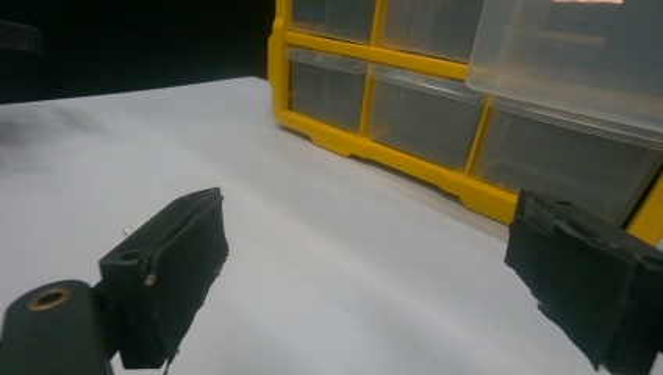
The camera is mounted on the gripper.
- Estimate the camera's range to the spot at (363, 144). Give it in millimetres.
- About 366 mm from the camera.
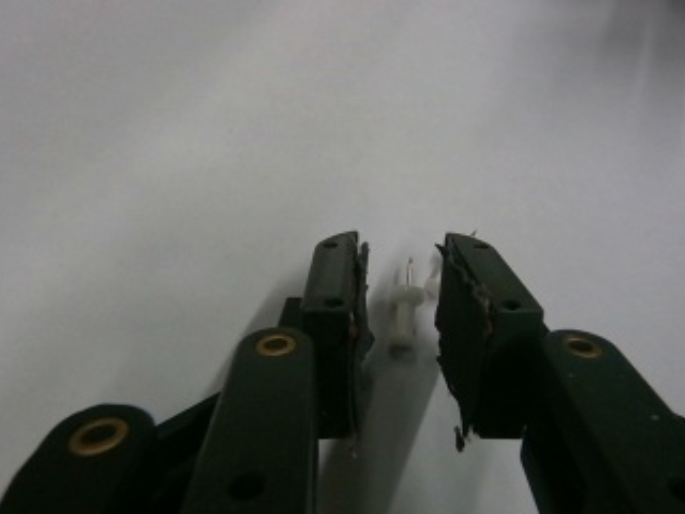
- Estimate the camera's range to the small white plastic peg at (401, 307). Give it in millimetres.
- About 111 mm from the camera.
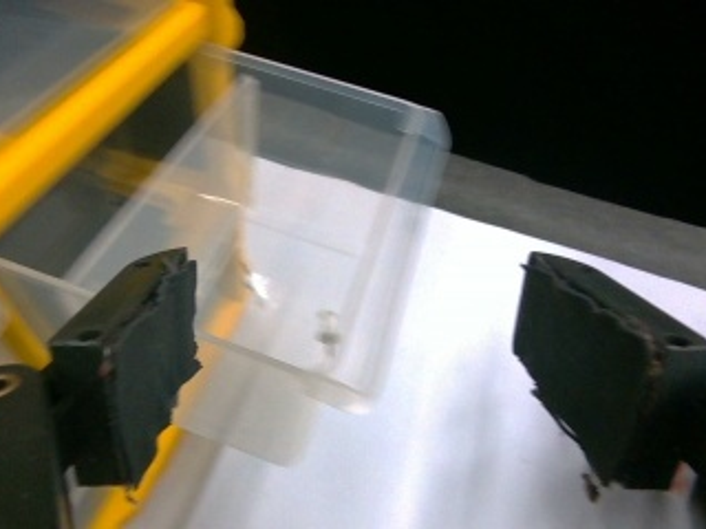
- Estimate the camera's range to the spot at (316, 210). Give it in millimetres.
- About 414 mm from the camera.
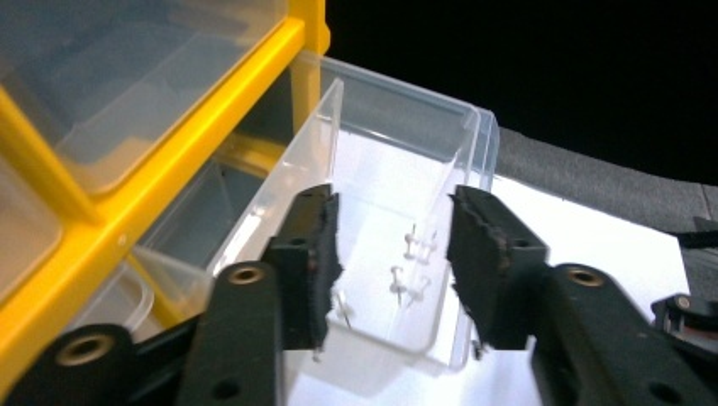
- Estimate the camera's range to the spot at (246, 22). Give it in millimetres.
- About 138 mm from the camera.
